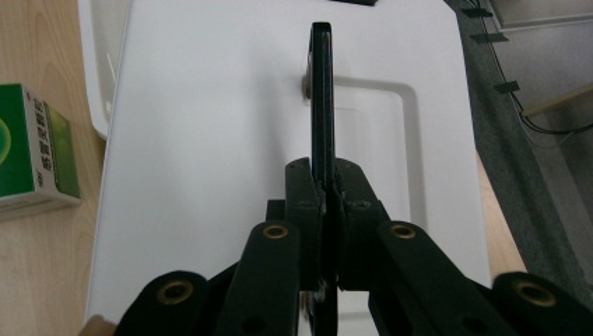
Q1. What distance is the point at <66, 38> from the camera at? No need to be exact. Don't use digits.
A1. twelve inches

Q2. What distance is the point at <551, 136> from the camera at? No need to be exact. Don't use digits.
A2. fifty-two inches

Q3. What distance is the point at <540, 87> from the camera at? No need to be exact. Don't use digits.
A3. fifty-four inches

